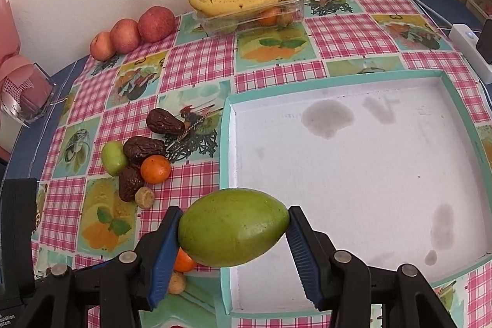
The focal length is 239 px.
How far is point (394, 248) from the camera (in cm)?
17.0
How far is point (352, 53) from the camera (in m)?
0.28
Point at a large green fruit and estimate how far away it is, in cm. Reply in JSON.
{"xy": [233, 227], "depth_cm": 9.5}
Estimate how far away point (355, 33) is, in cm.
29.1
